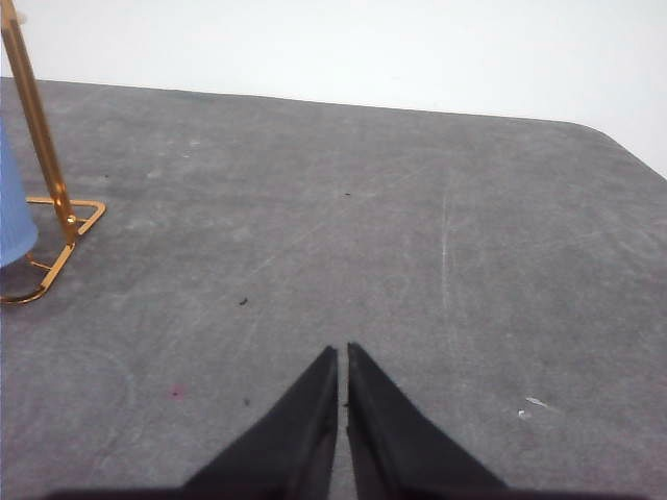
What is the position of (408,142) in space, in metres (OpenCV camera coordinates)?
(0.082, -0.133, 0.588)

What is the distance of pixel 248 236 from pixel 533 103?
1.692 ft

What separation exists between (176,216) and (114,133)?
201mm

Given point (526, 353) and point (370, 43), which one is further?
point (370, 43)

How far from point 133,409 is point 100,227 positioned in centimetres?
18.5

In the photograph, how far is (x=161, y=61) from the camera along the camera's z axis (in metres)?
0.658

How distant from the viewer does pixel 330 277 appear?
1.124 ft

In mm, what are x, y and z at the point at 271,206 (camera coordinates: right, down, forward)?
(-64, -38, 421)

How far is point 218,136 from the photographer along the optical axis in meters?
0.546

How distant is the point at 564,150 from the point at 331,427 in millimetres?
613

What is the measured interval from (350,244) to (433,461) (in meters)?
0.312

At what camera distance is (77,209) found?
0.386 metres

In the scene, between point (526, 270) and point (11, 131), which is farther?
point (11, 131)

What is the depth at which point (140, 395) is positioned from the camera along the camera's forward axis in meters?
0.245

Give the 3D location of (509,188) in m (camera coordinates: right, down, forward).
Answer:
(0.176, -0.064, 0.499)

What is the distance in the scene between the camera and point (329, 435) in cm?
9.3

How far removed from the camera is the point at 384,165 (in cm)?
52.1

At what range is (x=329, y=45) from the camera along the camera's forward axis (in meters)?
0.648

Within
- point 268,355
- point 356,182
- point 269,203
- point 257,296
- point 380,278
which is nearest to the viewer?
point 268,355

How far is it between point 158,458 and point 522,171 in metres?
0.472

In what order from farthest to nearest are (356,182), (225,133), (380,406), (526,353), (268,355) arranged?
(225,133), (356,182), (526,353), (268,355), (380,406)

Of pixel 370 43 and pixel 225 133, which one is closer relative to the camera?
pixel 225 133

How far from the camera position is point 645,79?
2.208ft
